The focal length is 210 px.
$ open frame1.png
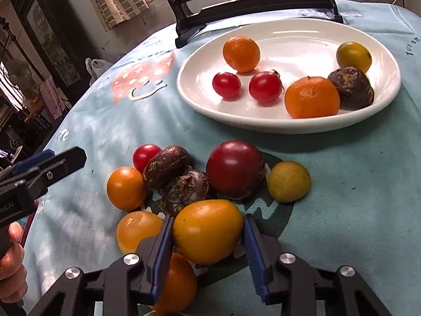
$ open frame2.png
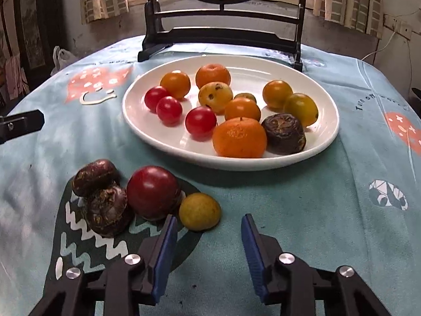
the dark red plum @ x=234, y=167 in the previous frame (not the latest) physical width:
0.038 m
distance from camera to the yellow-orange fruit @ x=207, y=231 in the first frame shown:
0.104 m
